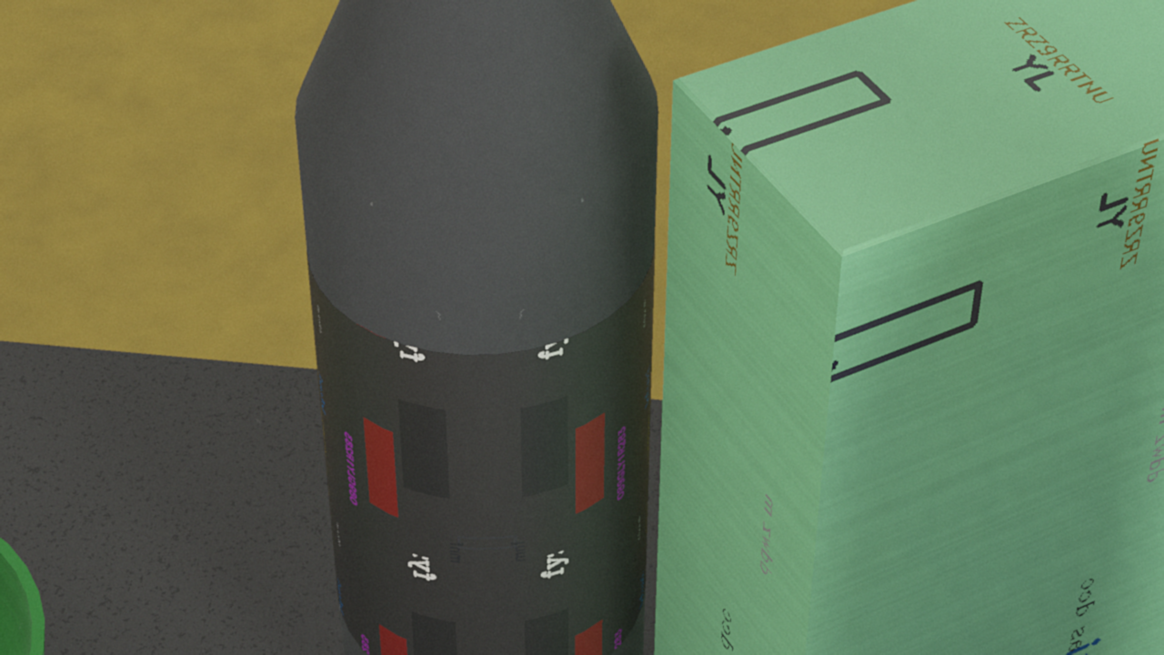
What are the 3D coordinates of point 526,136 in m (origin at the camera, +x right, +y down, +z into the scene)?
(-0.011, -0.037, 0.502)

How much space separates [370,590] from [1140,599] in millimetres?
177

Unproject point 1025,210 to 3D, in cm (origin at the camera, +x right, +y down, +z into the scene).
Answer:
(8.2, -2.2, 47.2)

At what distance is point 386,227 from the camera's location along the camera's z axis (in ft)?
1.680

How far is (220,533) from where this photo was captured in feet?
2.288

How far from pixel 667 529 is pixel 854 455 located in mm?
89

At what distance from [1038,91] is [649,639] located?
9.10 inches

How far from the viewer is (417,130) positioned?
50.1 cm

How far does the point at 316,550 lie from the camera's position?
693 millimetres

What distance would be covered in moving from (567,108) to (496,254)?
3.3 centimetres

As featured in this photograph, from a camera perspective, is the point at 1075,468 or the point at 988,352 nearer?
the point at 988,352

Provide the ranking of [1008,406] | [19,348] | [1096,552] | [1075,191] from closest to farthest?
1. [1075,191]
2. [1008,406]
3. [1096,552]
4. [19,348]

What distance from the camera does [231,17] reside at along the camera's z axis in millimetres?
2474

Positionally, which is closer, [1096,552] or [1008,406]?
[1008,406]

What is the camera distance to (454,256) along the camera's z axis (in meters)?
0.512

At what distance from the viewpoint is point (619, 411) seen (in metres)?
0.561

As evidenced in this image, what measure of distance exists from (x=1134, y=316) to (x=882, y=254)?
0.252 ft

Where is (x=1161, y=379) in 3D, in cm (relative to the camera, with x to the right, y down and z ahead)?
(12.0, 1.1, 52.9)

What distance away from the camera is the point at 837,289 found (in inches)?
18.09

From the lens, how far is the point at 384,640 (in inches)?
23.71

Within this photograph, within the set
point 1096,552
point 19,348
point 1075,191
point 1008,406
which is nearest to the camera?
point 1075,191

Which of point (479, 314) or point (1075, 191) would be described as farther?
point (479, 314)

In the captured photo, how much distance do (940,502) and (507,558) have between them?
0.106m
